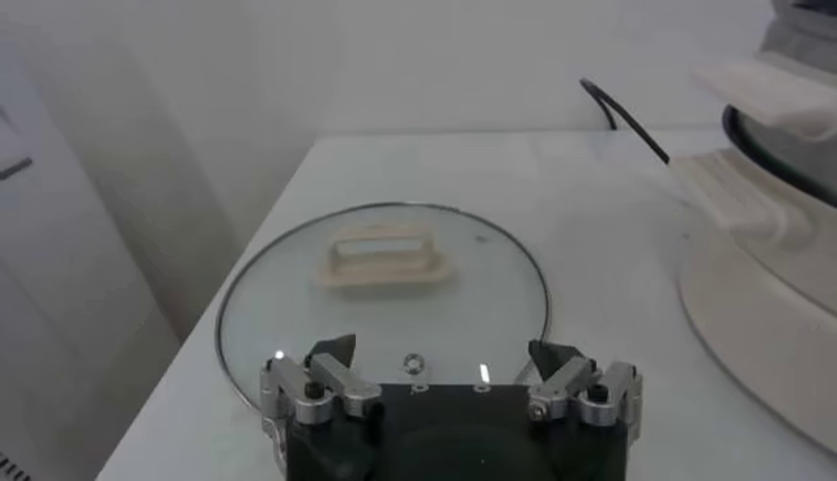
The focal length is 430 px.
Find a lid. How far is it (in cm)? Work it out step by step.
Position in the image: (408, 276)
Edge pixels: (220, 313), (545, 284)
Apparent span = √((545 − 220)² + (313 − 284)²) = 326 px
Actual span ≈ 27.9 cm
Distance = focal length × actual span ÷ apparent span = 430 × 27.9 ÷ 326 = 36.8 cm
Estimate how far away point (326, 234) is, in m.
0.443
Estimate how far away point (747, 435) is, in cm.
26.6
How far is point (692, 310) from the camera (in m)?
0.329
